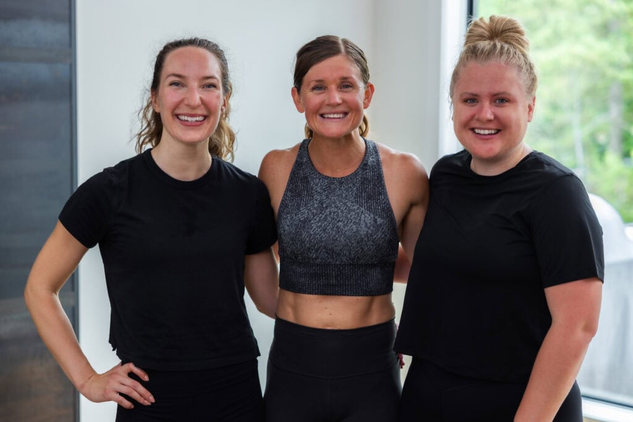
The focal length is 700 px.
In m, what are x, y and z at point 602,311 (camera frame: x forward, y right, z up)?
(2.66, 1.09, -0.38)

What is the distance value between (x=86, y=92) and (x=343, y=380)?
3.84 ft

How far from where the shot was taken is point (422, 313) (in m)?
1.64

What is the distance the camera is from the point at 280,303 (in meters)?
1.87

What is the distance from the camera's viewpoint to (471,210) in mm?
1562

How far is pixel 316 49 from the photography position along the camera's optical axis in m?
1.79

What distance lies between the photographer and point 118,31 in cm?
221

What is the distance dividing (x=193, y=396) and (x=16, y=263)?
2.46 ft

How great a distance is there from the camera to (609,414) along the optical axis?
2.59 meters

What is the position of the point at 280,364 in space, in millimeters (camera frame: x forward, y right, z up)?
(1784, -93, -394)

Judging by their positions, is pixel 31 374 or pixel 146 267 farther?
pixel 31 374

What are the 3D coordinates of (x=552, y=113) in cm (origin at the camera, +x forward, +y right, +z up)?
(282, 96, 39)

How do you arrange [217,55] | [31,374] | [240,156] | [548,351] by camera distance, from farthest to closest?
[240,156] → [31,374] → [217,55] → [548,351]

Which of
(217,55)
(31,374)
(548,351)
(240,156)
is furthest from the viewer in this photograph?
(240,156)

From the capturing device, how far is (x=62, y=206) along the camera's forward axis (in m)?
2.06

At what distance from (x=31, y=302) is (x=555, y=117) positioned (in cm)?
211

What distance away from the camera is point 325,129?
1766 mm

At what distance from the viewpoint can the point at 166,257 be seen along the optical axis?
156 centimetres

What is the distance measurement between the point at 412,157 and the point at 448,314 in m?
0.49

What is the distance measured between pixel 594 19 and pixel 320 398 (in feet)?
6.02

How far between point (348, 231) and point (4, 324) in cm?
102

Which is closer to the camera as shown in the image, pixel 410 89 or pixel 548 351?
pixel 548 351

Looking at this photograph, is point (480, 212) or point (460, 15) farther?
point (460, 15)
